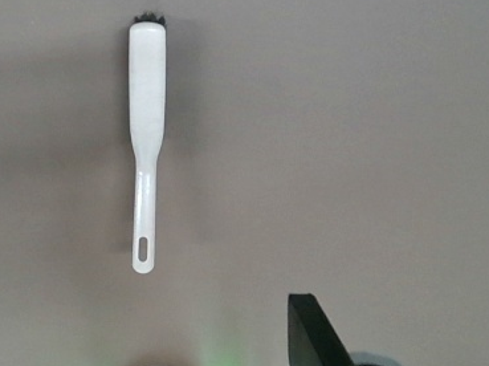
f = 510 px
[request] Quick check: fingertips to the brush at column 146, row 130, along the approach axis, how far?
[reply] ~40.9cm.
